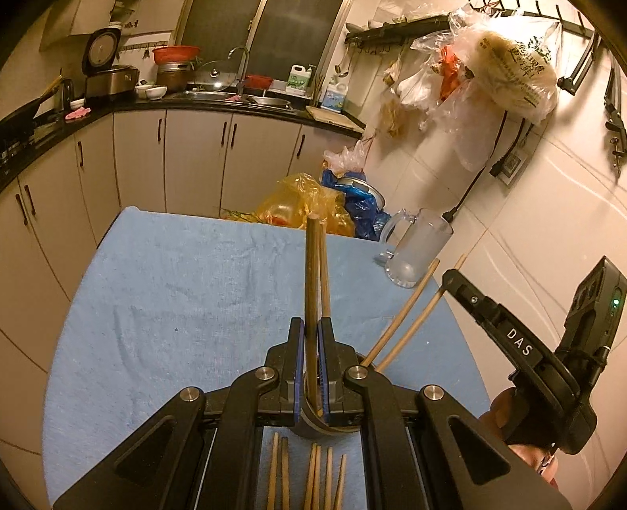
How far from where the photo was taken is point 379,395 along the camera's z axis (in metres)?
0.065

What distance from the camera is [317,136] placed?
1.204 metres

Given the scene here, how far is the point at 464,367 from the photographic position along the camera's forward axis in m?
0.362

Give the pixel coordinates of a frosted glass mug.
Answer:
[416, 251]

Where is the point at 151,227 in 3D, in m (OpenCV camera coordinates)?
(-0.298, -0.052, 0.377)

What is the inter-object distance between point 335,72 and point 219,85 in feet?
2.657

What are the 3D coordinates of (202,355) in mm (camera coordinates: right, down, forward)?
(-136, 122, 260)

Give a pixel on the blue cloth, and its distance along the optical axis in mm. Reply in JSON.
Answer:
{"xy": [174, 295], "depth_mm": 304}

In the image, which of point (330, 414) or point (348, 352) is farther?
point (348, 352)

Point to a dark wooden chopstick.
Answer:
[311,275]

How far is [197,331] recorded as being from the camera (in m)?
0.280

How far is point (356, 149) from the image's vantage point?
1.053 metres

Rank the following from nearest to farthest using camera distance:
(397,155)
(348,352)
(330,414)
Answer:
1. (330,414)
2. (348,352)
3. (397,155)

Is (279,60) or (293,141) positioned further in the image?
(279,60)

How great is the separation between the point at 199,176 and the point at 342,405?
1.433 meters

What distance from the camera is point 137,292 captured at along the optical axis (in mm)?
282

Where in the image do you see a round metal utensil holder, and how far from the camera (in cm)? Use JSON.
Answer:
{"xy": [313, 424], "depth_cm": 17.6}

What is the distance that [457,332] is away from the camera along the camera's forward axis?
0.426 metres

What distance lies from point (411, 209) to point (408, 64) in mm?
683

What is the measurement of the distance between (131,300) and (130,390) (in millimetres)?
130

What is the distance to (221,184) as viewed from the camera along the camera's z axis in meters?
1.307
